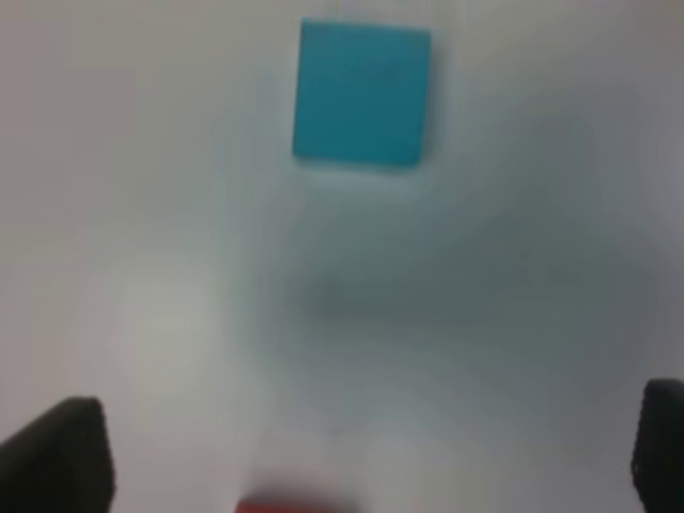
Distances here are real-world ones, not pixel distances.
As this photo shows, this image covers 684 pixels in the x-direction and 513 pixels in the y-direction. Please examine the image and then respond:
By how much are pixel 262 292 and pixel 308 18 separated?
0.098m

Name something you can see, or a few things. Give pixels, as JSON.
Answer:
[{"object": "blue cube", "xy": [363, 93]}]

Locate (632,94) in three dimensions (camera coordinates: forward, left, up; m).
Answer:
(0.228, -0.103, 0.058)

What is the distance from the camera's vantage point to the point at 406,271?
0.230m

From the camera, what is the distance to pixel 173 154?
229 millimetres

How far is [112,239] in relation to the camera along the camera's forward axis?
23.0cm

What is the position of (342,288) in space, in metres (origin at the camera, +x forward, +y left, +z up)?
(0.231, -0.001, -0.010)

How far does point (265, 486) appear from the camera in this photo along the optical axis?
0.233 meters

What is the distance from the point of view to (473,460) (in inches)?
9.17

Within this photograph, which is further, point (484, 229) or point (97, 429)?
point (484, 229)

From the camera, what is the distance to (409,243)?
23.0 centimetres

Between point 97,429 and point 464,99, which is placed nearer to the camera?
point 97,429

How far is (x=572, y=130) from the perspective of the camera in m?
0.229

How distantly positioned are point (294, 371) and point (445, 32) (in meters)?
0.131

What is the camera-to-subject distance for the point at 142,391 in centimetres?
23.2

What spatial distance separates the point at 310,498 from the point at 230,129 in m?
0.135

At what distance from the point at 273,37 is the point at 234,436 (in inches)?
5.60

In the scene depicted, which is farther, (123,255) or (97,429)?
(123,255)
